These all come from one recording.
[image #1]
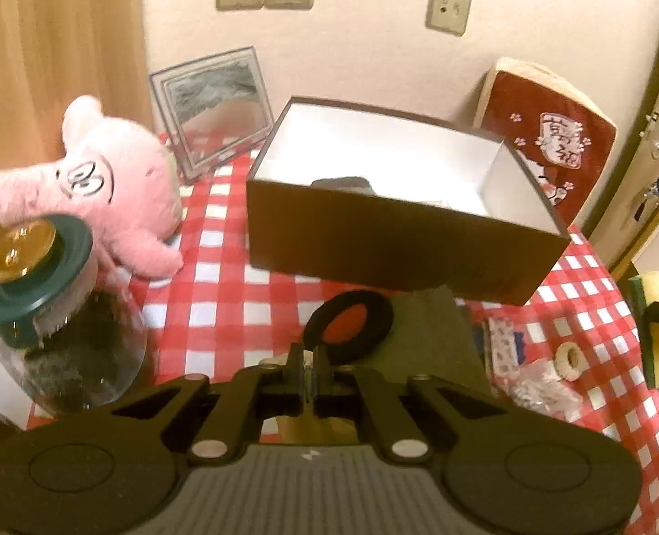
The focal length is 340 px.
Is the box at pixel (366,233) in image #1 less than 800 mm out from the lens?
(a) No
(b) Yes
(b)
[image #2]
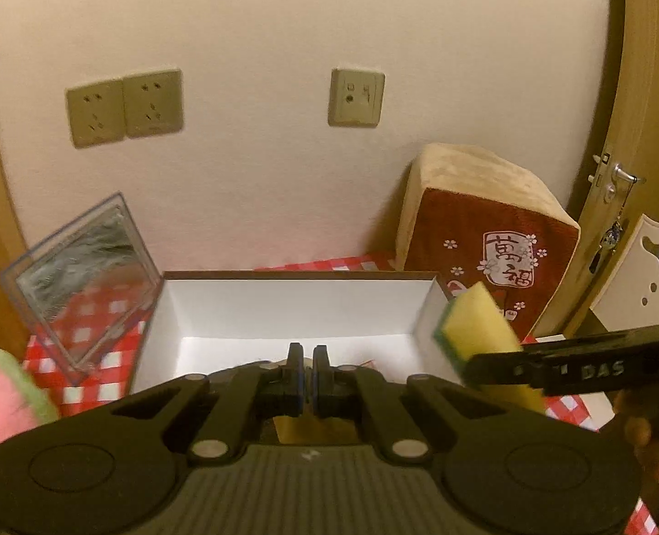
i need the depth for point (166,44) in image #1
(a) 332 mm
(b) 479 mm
(b)
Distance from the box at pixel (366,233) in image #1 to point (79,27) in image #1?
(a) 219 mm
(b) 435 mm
(b)
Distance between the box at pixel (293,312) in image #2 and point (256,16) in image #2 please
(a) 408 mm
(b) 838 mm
(a)
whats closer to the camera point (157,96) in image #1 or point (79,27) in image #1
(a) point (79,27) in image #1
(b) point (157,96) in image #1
(a)
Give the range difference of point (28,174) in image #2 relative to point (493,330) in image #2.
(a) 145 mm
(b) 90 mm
(a)
